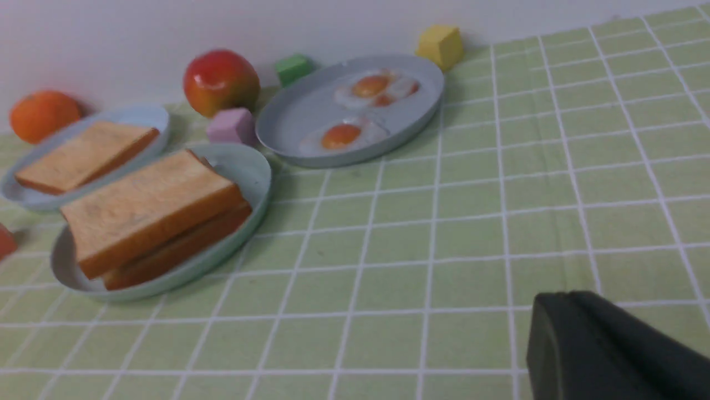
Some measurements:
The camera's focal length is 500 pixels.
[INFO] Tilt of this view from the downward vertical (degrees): 52
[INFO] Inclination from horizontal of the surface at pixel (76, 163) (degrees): 1
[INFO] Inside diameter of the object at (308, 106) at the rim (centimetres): 17.7
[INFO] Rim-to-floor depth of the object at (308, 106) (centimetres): 1.6
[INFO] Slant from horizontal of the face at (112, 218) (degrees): 7
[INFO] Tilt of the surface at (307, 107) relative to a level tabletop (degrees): 3
